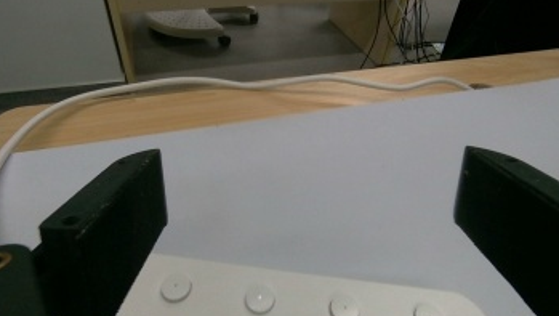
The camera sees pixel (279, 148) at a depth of 30.3 centimetres.
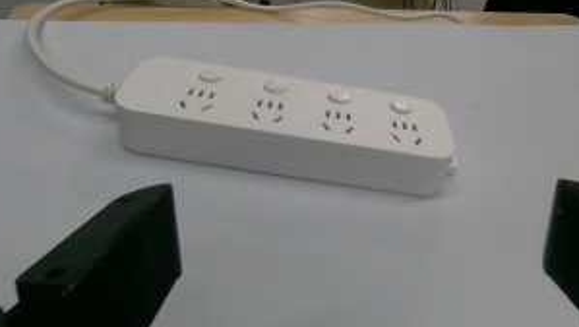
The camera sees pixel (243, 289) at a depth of 19.1 centimetres.
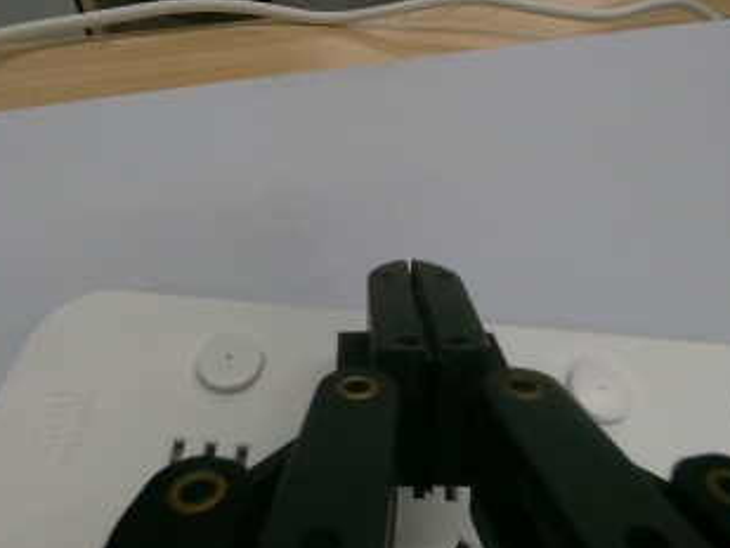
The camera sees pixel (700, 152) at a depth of 23.5 centimetres.
